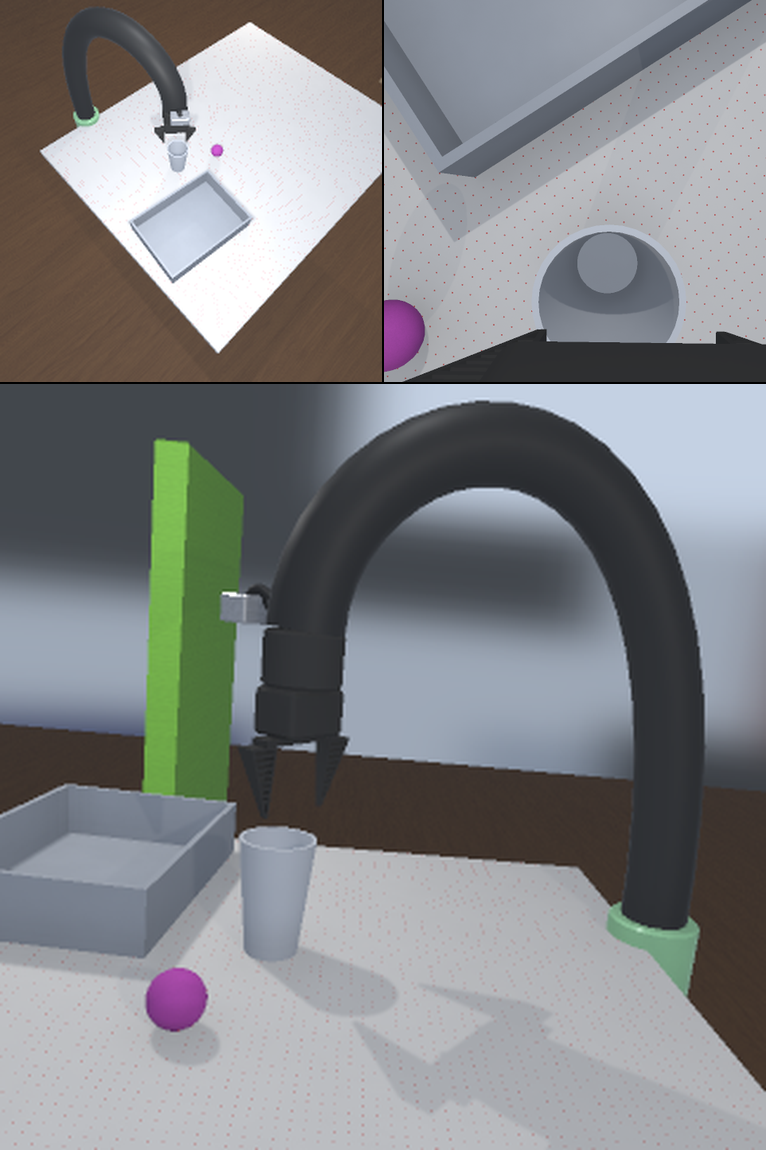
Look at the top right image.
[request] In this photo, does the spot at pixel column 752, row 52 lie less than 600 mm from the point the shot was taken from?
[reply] yes
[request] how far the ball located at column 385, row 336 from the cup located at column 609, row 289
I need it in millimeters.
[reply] 137 mm
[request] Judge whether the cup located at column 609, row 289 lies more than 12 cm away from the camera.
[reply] yes
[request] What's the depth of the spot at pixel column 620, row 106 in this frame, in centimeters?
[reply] 27.8 cm
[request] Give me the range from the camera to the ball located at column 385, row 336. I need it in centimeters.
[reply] 24.6 cm
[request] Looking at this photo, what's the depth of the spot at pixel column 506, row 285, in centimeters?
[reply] 28.2 cm
